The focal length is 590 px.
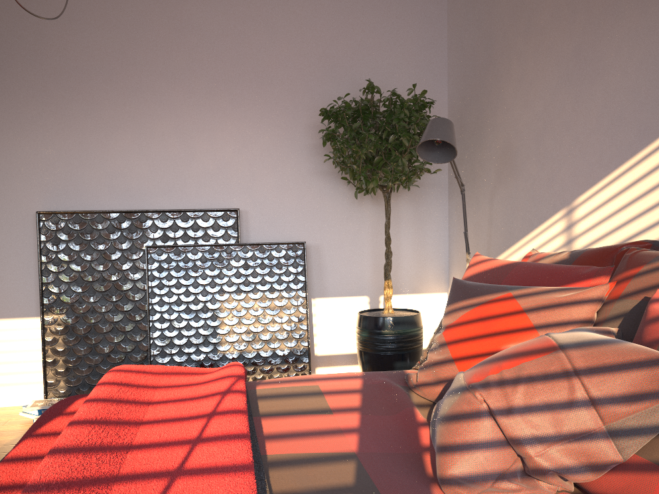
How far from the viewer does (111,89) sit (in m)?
3.82

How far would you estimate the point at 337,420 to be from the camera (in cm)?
169

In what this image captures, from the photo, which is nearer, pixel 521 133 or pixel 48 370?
pixel 521 133

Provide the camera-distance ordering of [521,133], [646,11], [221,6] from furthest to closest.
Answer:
1. [221,6]
2. [521,133]
3. [646,11]

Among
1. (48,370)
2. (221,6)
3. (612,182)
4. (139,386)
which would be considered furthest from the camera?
(221,6)

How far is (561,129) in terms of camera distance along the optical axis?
285 cm

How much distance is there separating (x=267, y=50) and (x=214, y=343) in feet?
6.47

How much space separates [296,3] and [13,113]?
1.94 meters

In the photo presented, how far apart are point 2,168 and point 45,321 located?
0.99 m

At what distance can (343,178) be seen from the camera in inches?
156

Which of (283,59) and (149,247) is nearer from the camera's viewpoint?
(149,247)

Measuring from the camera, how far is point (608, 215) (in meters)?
2.50

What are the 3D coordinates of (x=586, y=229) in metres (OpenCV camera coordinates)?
(1.16, -0.08, 2.65)

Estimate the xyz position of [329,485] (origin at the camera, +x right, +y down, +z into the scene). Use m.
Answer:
(0.00, 0.52, 1.26)

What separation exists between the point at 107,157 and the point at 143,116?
349mm

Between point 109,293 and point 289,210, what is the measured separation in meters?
1.28

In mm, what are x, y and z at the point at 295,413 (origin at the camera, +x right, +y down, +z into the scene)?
(-101, 495, 1726)

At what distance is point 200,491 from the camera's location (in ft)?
3.65

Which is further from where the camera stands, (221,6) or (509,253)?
(221,6)

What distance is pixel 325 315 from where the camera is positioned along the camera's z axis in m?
4.11

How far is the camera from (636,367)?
119 cm

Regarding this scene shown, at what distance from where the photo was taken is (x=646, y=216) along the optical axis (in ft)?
7.49

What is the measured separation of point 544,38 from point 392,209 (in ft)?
5.11
